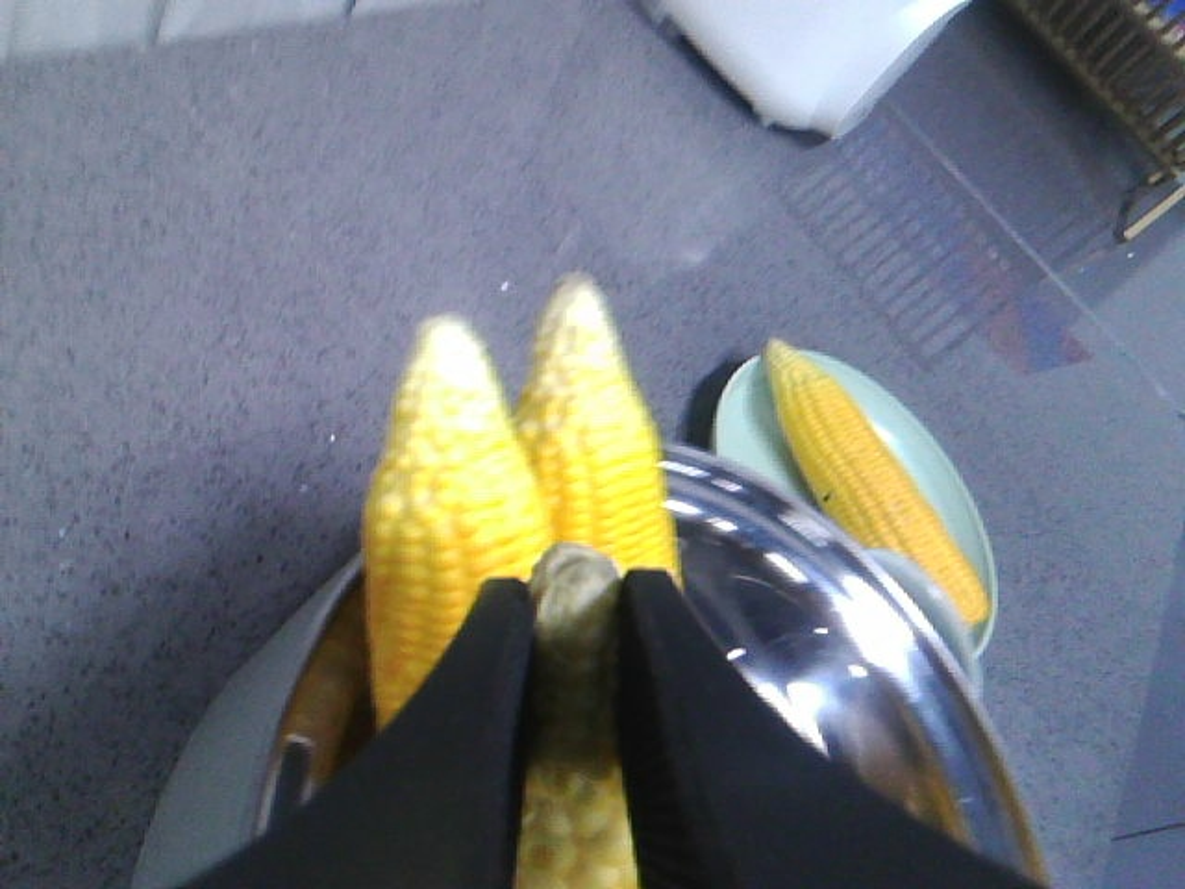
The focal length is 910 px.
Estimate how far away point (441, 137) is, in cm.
55.0
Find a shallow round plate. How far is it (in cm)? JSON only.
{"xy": [747, 434], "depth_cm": 51.6}
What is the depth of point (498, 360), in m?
0.473
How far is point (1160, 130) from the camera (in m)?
1.153
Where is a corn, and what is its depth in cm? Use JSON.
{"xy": [454, 517], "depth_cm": 18.3}
